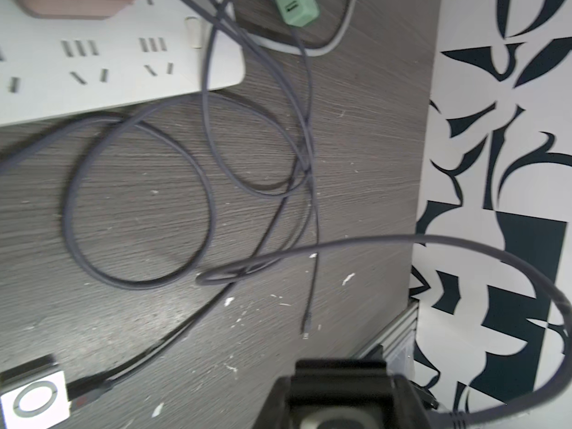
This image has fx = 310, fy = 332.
The point at (355, 30) sits 42.8 cm from the camera.
Seen from the camera, the point at (153, 354) lies at a depth of 28.6 cm.
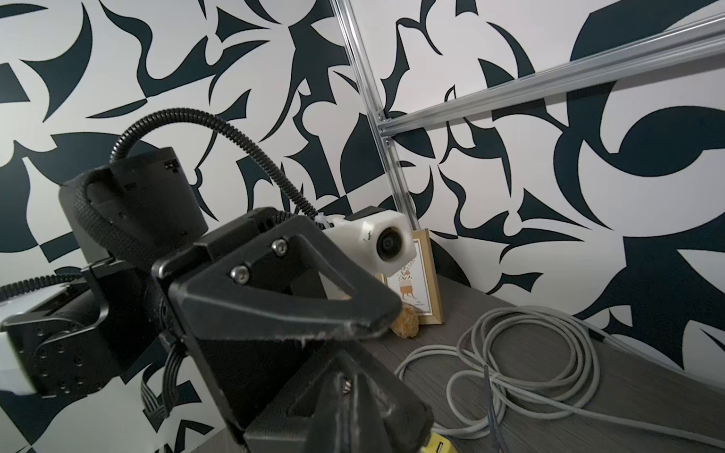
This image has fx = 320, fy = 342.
The point at (562, 213) sits 52.6 cm from the camera.
Seen from the camera, the point at (687, 271) lies at a depth of 42.4 cm.
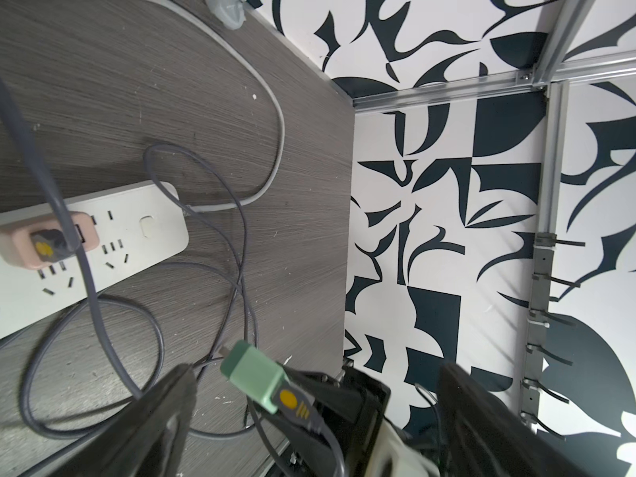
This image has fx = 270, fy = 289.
The point at (76, 237) sits 16.7 cm from the camera.
Seen from the camera, the point at (213, 202) lies at a depth of 35.4 cm.
